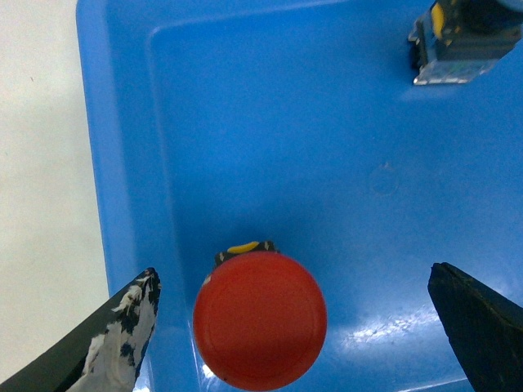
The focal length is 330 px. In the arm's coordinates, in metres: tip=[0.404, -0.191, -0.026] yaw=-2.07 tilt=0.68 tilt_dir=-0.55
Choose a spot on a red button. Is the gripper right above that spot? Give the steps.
Red button: at (260, 321)
Spot straight below the gripper: (298, 278)
Gap right in the image ≈ -0.012 m
Gap up in the image ≈ -0.012 m
Image right, in the arm's axes = (cos(yaw), sin(yaw)) = (cos(-2.07), sin(-2.07)) = (-0.479, -0.878)
Image up, in the arm's axes = (-sin(yaw), cos(yaw)) = (0.878, -0.479)
Move = gap right × image right + gap up × image up = -0.012 × (-0.479, -0.878) + (-0.012) × (0.878, -0.479) = (-0.005, 0.016) m
Target = tip + move = (0.404, -0.191) + (-0.005, 0.016) = (0.399, -0.175) m
Distance to move = √((-0.005)² + 0.016²) = 0.017 m
Lined up (within 0.02 m)? 0.017 < 0.02, so yes
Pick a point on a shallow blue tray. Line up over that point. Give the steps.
Shallow blue tray: at (270, 122)
Spot straight below the gripper: (298, 278)
Gap right in the image ≈ -0.005 m
Gap up in the image ≈ 0.078 m
Image right, in the arm's axes = (cos(yaw), sin(yaw)) = (cos(-2.07), sin(-2.07)) = (-0.479, -0.878)
Image up, in the arm's axes = (-sin(yaw), cos(yaw)) = (0.878, -0.479)
Move = gap right × image right + gap up × image up = -0.005 × (-0.479, -0.878) + 0.078 × (0.878, -0.479) = (0.071, -0.033) m
Target = tip + move = (0.404, -0.191) + (0.071, -0.033) = (0.475, -0.224) m
Distance to move = √(0.071² + (-0.033)²) = 0.078 m
Lined up before the move (within 0.02 m)? 0.078 ≥ 0.02, so no
